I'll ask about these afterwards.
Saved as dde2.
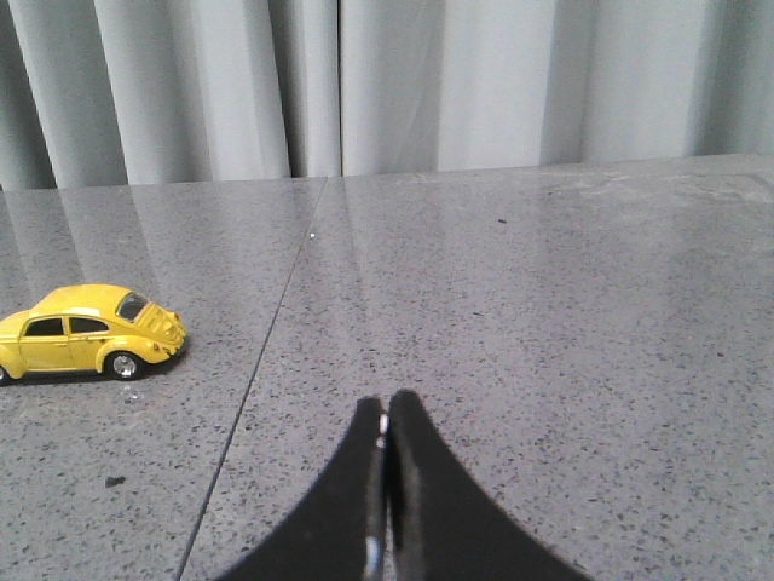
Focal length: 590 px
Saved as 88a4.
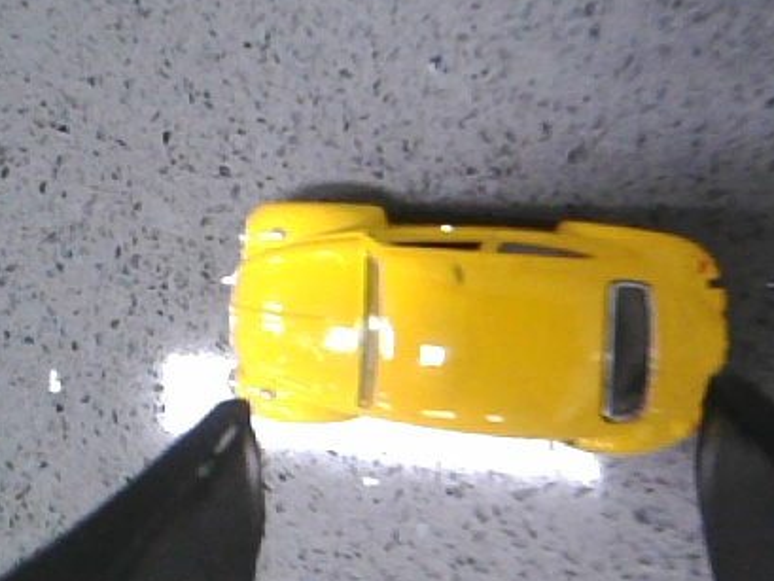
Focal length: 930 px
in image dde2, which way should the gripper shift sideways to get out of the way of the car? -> Right
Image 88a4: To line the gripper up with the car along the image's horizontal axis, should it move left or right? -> Right
